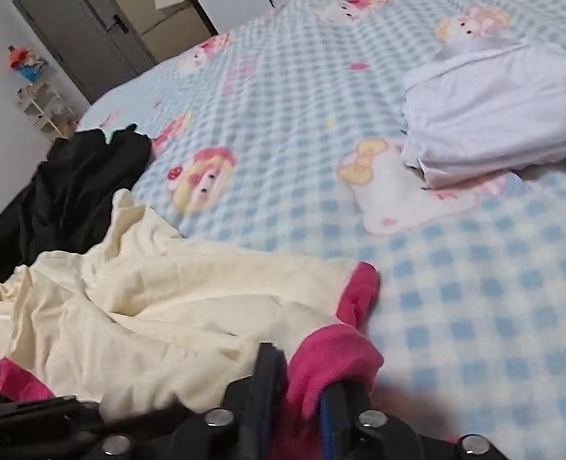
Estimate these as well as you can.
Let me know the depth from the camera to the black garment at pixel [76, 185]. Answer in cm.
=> 57.9 cm
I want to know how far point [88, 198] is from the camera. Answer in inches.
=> 22.7 in
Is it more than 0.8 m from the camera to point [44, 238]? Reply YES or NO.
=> NO
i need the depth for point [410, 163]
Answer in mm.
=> 326 mm
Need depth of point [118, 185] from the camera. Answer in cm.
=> 60.0 cm
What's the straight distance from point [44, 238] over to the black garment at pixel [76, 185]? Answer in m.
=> 0.122 m
